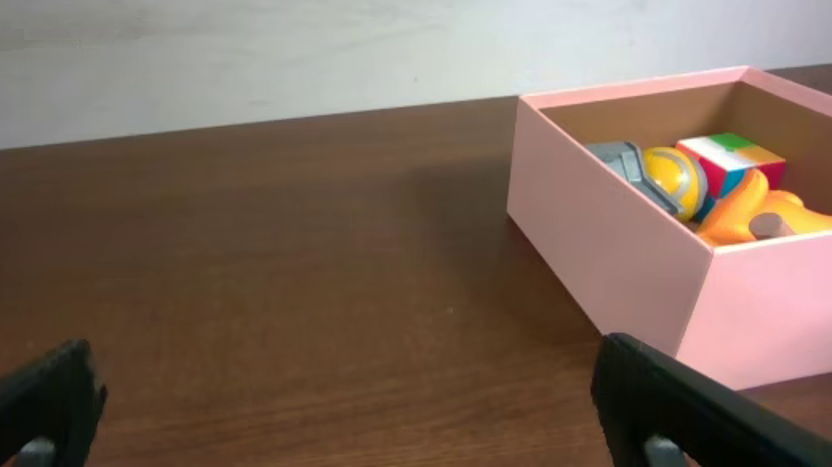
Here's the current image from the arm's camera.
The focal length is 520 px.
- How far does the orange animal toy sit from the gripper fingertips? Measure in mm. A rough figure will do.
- About 297mm.
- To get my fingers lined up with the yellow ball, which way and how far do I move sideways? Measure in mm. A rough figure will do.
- 226mm right.
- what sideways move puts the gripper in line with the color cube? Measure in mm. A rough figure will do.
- 279mm right.
